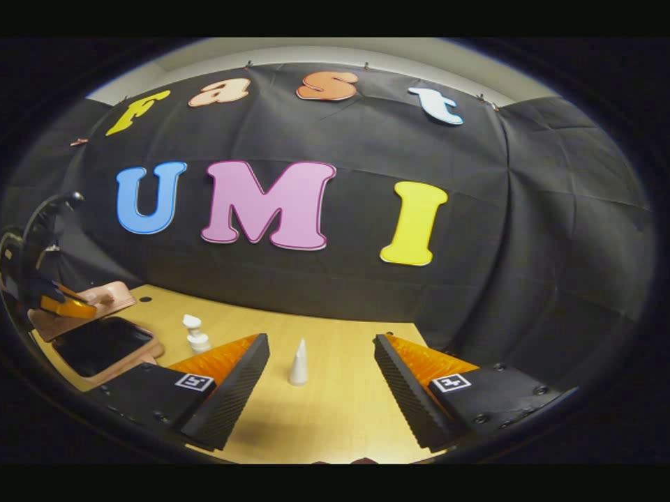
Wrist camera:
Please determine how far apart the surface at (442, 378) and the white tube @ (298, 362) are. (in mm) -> approx. 337 mm
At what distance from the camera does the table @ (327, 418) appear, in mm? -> approx. 259 mm
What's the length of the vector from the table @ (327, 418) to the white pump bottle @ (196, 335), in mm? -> approx. 319 mm
